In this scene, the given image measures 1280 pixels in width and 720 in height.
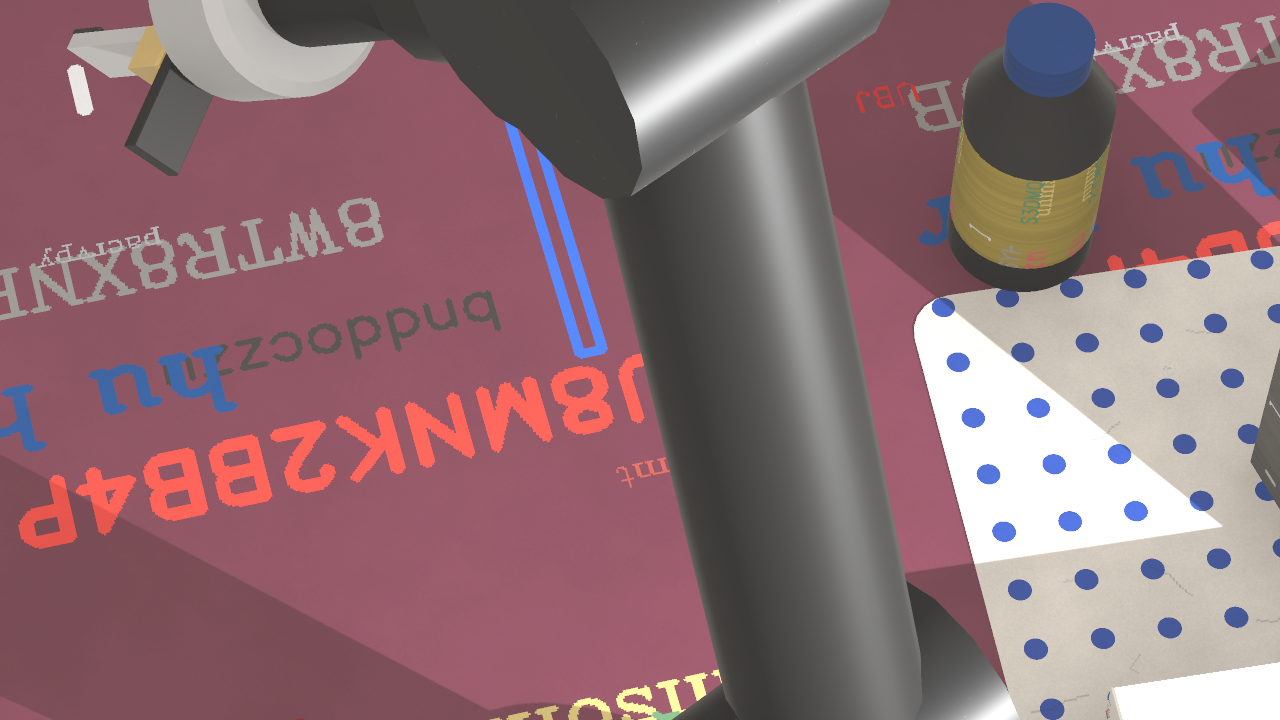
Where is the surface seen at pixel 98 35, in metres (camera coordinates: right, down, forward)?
(-0.175, -0.105, 1.481)

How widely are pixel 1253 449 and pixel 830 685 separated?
334 millimetres

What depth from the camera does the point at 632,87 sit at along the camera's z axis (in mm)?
1110

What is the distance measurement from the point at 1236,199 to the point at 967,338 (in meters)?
0.116

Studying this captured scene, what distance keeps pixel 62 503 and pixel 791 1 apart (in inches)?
20.27

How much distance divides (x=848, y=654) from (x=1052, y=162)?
320 mm

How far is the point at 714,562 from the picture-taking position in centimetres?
126.8

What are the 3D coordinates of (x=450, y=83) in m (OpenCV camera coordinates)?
(-0.069, -0.100, 1.666)

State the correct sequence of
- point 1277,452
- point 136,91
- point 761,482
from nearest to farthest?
point 761,482, point 1277,452, point 136,91

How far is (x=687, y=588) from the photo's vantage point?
1.555 m

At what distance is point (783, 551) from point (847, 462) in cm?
3.2

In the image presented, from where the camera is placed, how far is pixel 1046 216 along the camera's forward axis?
1.583m

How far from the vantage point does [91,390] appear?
5.223ft

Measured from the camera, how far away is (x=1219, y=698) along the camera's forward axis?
1.495 metres

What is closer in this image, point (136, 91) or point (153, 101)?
point (153, 101)

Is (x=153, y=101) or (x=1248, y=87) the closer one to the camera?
(x=153, y=101)

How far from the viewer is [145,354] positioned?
1.600 metres

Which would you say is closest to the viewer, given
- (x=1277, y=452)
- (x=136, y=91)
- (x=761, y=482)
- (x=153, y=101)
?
(x=761, y=482)

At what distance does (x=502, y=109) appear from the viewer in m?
1.321

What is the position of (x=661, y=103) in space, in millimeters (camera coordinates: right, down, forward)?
(5, -62, 1116)

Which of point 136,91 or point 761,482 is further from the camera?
point 136,91

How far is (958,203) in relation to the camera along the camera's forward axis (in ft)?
5.269

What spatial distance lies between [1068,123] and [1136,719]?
0.206 m
